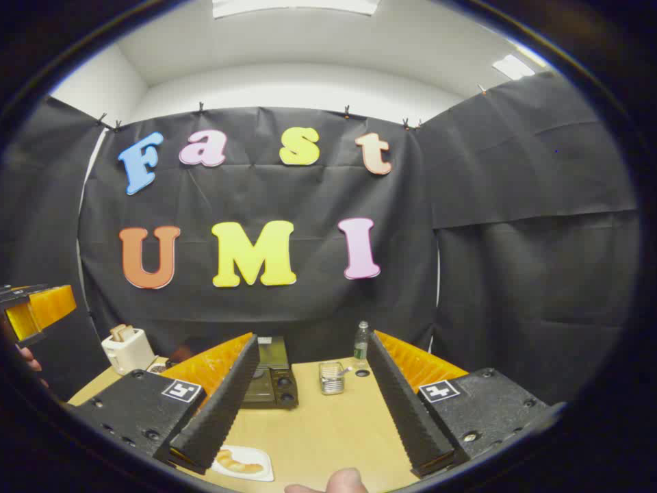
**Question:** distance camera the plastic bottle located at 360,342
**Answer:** 736 millimeters

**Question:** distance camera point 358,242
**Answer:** 1016 millimeters

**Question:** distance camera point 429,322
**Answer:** 1061 millimeters

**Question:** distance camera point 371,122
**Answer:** 1181 millimeters

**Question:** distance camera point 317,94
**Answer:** 1158 millimeters

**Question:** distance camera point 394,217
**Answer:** 1101 millimeters

